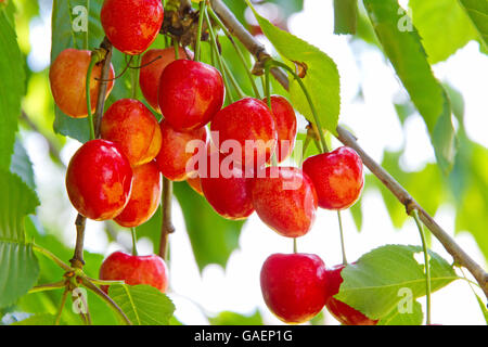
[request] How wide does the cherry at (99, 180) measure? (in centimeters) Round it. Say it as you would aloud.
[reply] Two centimetres
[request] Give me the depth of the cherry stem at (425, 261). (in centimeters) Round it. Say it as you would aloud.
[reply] Thirty-four centimetres
